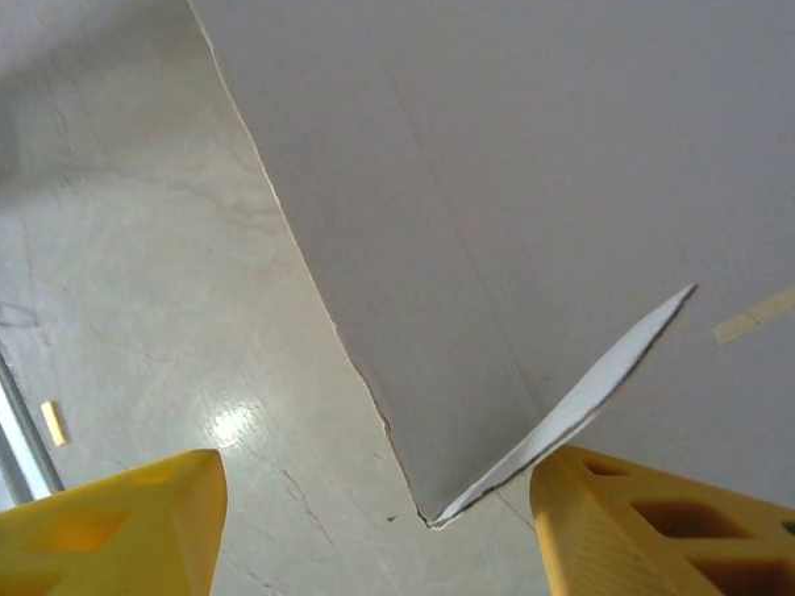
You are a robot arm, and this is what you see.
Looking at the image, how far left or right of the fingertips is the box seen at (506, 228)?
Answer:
Right 1.9in.
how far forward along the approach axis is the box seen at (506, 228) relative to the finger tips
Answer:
4.2in.
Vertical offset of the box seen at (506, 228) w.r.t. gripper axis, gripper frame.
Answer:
Up 0.3in.
